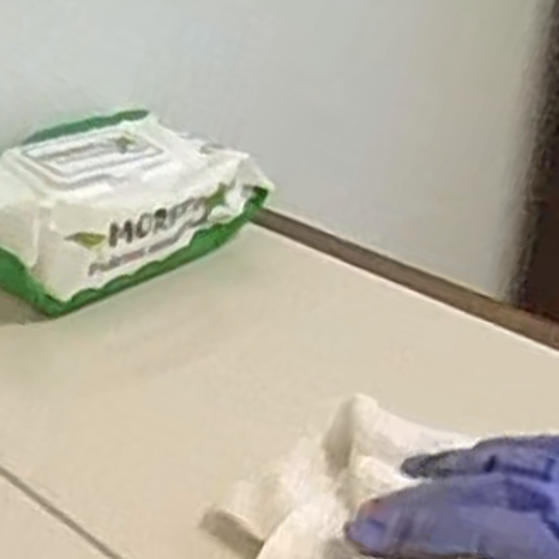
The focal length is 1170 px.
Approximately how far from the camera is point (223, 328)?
72.5 cm

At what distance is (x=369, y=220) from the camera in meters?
1.430

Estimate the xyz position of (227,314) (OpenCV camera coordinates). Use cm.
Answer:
(-3.2, 2.2, 72.8)

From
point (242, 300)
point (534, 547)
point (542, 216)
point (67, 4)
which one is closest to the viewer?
point (534, 547)

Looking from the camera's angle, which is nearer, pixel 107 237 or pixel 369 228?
pixel 107 237

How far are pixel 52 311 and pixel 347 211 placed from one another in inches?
32.58

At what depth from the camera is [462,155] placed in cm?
135.5

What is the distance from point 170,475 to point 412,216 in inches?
31.93

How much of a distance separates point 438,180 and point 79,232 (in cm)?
81.2

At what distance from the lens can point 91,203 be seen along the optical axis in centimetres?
64.6

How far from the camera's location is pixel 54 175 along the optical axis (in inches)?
26.27

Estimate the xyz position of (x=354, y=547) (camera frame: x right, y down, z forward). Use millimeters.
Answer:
(28, 100, 432)

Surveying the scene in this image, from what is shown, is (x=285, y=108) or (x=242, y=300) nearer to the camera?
(x=242, y=300)

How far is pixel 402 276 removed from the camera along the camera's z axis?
72.1cm

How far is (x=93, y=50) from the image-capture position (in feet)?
4.243

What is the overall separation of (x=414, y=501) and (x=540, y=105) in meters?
0.914

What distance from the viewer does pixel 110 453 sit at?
655 mm

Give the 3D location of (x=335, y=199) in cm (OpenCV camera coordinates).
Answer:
(6.5, -9.3, 141.1)

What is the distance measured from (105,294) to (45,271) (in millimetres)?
54

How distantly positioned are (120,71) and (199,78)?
8.6 centimetres

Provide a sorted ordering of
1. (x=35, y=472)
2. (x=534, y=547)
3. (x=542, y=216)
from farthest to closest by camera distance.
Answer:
(x=542, y=216)
(x=35, y=472)
(x=534, y=547)

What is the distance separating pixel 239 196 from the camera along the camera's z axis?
0.722 metres

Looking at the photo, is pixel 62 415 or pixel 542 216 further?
pixel 542 216
